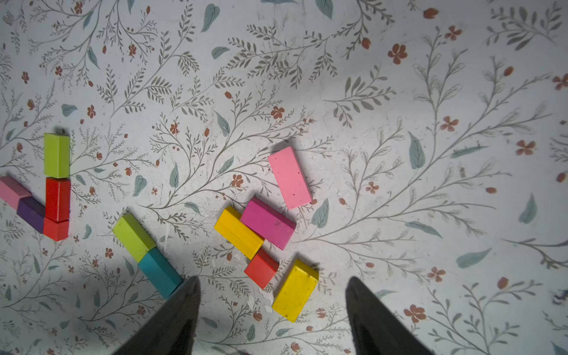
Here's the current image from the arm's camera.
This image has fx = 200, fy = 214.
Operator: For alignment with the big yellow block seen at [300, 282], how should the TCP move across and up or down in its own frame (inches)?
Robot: Right by 1.1 inches; down by 4.5 inches.
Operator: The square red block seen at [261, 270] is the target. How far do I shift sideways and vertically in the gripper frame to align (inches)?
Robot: Left by 0.7 inches; down by 4.4 inches.
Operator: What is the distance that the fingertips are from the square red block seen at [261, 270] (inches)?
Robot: 5.9 inches.
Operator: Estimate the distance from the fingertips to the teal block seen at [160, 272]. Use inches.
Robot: 9.6 inches.
